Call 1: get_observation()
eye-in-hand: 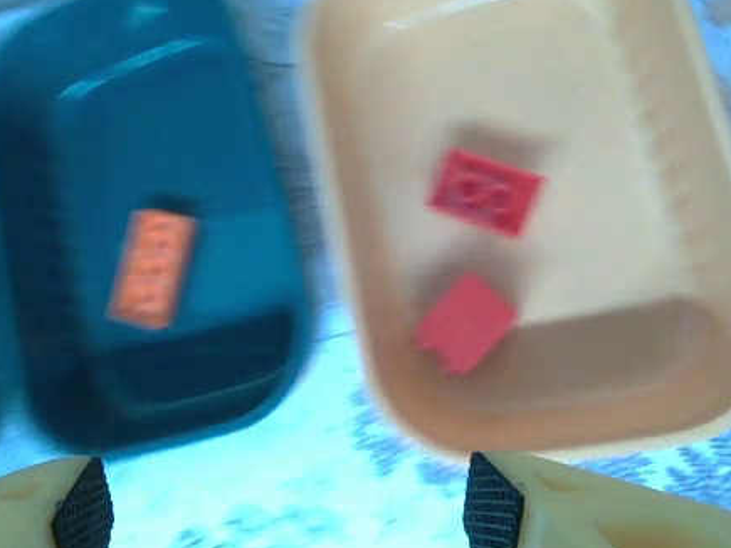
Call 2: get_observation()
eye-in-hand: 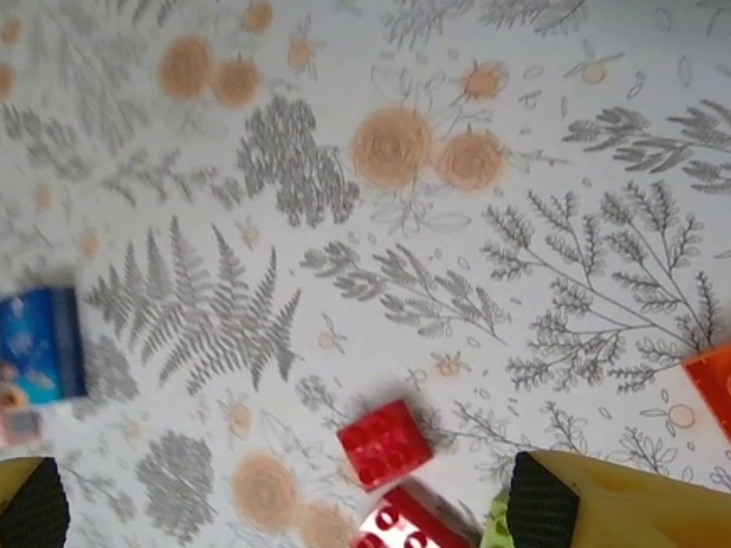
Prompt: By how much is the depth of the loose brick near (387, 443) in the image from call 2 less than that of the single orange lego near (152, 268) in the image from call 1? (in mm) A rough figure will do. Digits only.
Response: 76

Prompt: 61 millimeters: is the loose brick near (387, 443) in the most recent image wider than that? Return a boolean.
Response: false

